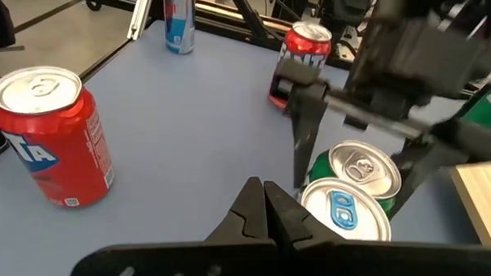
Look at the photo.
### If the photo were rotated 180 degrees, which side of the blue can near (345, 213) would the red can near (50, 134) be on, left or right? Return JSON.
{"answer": "right"}

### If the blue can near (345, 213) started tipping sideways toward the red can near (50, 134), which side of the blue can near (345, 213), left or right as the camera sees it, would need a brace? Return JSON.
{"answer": "left"}

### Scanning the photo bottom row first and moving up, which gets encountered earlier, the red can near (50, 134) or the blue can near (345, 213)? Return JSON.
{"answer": "the blue can"}

